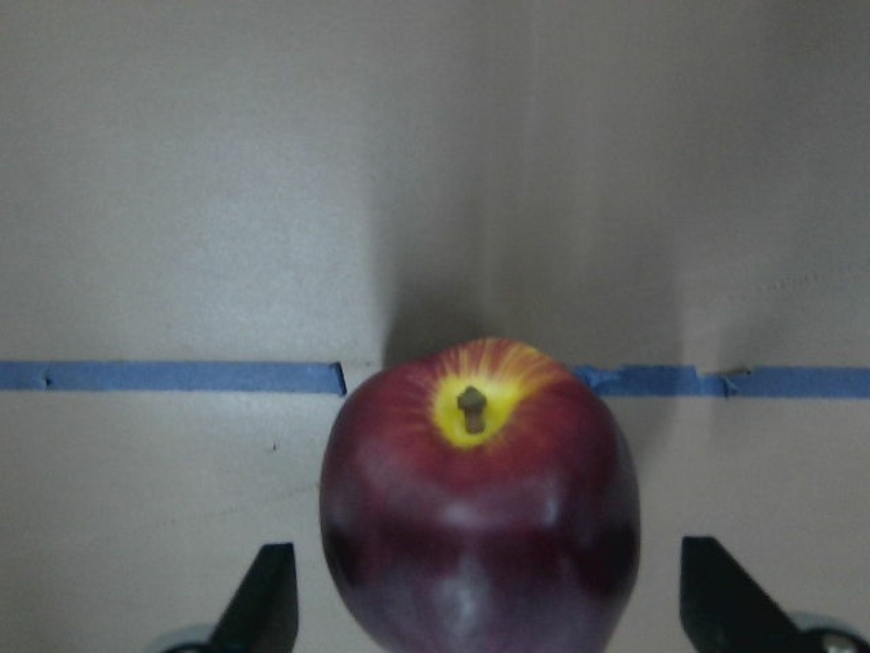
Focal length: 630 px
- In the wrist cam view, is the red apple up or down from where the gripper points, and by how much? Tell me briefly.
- About 2.3 centimetres up.
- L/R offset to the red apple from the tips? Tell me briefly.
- For the red apple: 0.3 centimetres to the left.
